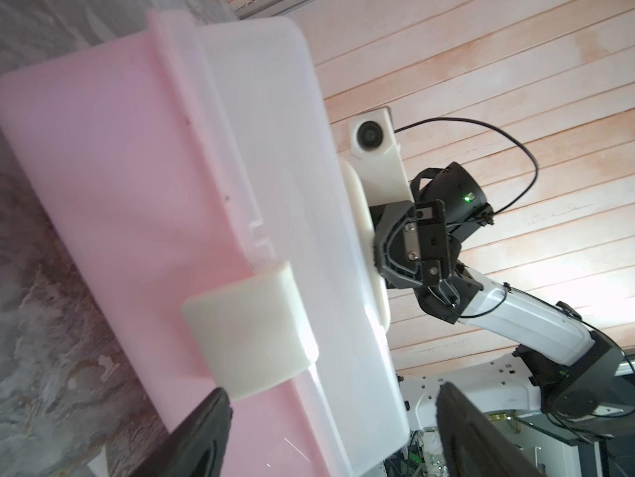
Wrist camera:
(1) Is the surface at (18, 115) set back farther from the camera than the surface at (549, 19)?
Solution: nope
(2) Which is nearer to the camera, would you say: the surface at (60, 376) or the surface at (429, 252)?
Solution: the surface at (60, 376)
(3) Could you work out the distance between the surface at (549, 19) and the surface at (92, 148) in centimetres?
Solution: 86.6 centimetres
(4) What margin of depth does the surface at (599, 164) have over the surface at (77, 99) in centimetres?
Solution: 50.3 centimetres
(5) Estimate how far from the lens the surface at (92, 148) is. I need it in centimetres.
Solution: 10.3 centimetres
